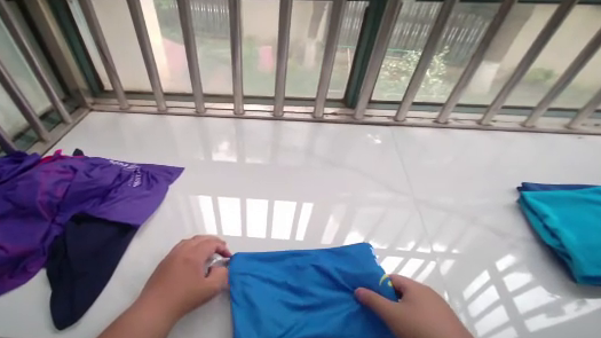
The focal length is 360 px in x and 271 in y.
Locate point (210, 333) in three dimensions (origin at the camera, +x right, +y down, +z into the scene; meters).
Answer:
(-0.120, 0.284, 0.448)

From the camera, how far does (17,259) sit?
0.475 metres

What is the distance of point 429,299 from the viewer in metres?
0.418

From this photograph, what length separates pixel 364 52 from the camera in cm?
81.4

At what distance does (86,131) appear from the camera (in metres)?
0.965

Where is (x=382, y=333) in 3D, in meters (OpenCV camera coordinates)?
(0.096, 0.265, 0.444)

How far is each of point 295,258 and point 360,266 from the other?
3.73 inches

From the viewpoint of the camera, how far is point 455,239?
121.9 cm

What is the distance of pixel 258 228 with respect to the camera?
1.482m

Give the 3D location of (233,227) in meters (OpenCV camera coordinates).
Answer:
(-0.291, 0.328, 1.473)

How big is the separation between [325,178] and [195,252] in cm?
72.9

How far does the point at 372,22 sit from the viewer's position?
2.526 ft

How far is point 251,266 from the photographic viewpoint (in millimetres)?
519

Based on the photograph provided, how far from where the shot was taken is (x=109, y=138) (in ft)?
3.218

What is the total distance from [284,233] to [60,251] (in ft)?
3.352
